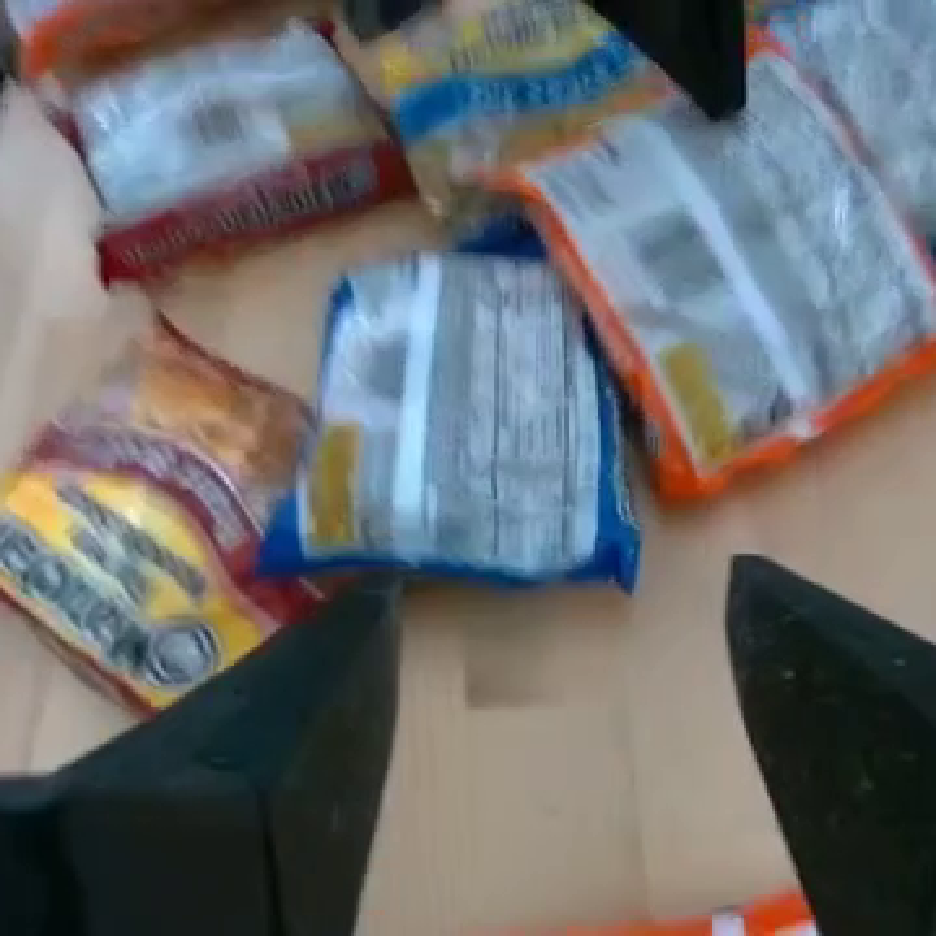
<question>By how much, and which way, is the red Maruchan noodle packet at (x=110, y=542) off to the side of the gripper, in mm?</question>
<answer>125mm to the left</answer>
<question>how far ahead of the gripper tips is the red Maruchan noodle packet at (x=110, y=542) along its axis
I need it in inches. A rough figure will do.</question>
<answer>around 6in</answer>
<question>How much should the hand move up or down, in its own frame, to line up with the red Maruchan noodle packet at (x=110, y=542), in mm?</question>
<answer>57mm down</answer>
